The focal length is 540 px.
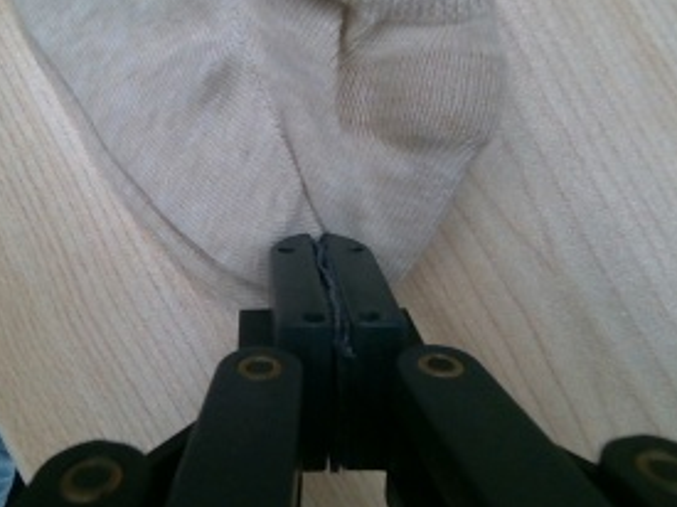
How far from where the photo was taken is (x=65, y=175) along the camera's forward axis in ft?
0.362

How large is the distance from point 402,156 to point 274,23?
0.040 m

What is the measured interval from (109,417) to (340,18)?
0.095m

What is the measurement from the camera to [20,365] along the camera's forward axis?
11.0 cm

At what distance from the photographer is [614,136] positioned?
11.2cm

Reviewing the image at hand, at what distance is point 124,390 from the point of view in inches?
4.35

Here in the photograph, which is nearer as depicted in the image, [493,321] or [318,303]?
[318,303]

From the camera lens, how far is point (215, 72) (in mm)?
110

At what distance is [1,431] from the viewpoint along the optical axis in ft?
0.360

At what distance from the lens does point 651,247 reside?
11.2 cm

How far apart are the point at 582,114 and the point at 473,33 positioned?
0.095 ft

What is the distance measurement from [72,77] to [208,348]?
0.218ft

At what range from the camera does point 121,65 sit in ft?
0.362

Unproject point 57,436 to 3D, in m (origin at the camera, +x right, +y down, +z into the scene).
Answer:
(-0.061, 0.040, 0.110)

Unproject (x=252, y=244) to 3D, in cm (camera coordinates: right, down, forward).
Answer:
(-1.7, -0.2, 10.1)

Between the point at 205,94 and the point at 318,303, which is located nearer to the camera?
the point at 318,303

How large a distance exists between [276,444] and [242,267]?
5.6 cm

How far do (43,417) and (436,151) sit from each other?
98 mm

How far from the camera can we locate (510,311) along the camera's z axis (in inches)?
4.40

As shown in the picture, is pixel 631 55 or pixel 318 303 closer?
pixel 318 303

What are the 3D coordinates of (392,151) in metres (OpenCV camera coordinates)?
(0.009, -0.018, 0.094)
